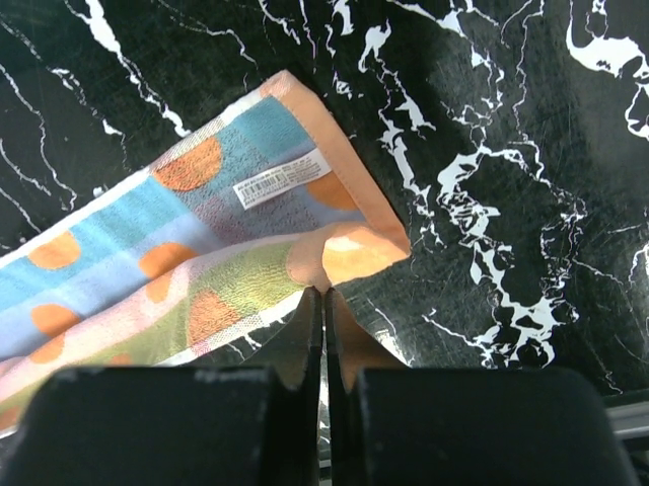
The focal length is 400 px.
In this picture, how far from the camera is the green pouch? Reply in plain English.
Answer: I'd need a view that shows the green pouch, and this one doesn't.
